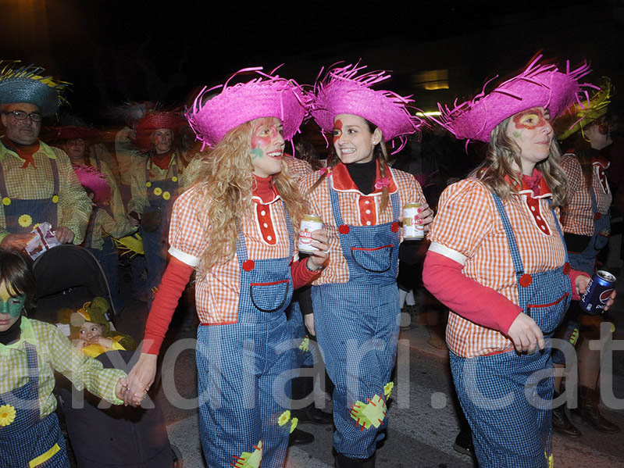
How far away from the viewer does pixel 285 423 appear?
280 cm

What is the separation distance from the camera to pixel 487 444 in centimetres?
241

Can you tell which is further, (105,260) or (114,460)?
(105,260)

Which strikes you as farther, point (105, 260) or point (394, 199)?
point (105, 260)

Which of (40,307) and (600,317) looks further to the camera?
(600,317)

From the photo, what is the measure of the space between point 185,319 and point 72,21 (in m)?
15.9

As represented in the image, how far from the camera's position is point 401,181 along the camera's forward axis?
3.54 m

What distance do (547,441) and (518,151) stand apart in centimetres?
140

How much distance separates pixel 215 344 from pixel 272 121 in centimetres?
117

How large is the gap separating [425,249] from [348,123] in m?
0.94

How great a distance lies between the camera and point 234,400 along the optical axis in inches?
99.8

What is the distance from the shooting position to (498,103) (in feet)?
8.32

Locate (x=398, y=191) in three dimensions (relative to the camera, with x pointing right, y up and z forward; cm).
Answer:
(56, 28, 349)

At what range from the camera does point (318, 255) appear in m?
2.66

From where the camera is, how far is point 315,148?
630 centimetres

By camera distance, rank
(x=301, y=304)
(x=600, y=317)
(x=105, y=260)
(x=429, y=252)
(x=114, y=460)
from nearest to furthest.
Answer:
(x=429, y=252) < (x=114, y=460) < (x=301, y=304) < (x=600, y=317) < (x=105, y=260)

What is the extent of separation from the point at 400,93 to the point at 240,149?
16759 millimetres

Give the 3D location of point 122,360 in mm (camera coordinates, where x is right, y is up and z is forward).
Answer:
(-1041, -694, 2979)

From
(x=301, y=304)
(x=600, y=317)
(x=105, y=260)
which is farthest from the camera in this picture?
(x=105, y=260)

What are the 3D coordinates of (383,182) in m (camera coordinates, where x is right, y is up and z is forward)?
(0.46, 0.33, 3.45)

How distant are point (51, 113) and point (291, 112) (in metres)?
2.52

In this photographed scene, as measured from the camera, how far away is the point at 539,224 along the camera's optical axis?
2.42 metres

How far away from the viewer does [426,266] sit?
2.38 metres
